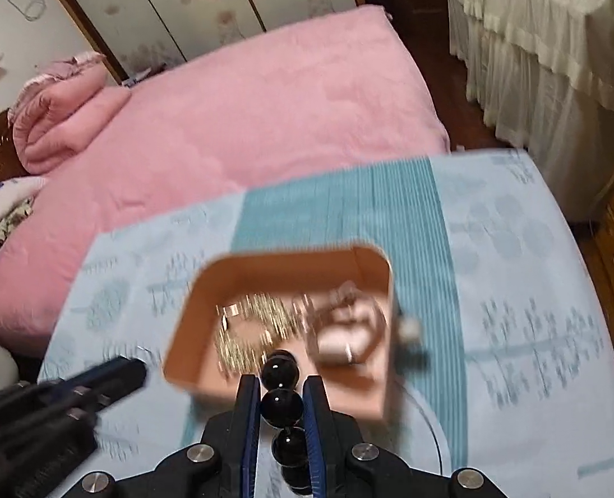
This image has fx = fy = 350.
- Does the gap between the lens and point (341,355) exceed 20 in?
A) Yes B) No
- B
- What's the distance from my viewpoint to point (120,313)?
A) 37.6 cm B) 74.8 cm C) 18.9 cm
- A
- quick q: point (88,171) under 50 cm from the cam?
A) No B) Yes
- A
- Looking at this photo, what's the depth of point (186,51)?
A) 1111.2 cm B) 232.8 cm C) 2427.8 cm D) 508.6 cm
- B
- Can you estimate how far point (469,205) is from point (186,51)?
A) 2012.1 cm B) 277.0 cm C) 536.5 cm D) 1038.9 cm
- B
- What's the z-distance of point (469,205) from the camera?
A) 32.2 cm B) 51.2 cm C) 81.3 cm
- A
